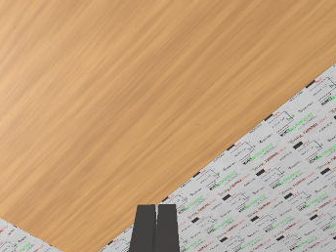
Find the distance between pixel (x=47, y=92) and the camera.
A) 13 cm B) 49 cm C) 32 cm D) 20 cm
B

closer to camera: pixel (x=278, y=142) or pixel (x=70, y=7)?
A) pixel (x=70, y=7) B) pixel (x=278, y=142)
A

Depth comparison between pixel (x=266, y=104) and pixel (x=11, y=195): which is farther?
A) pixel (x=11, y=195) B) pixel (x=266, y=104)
A

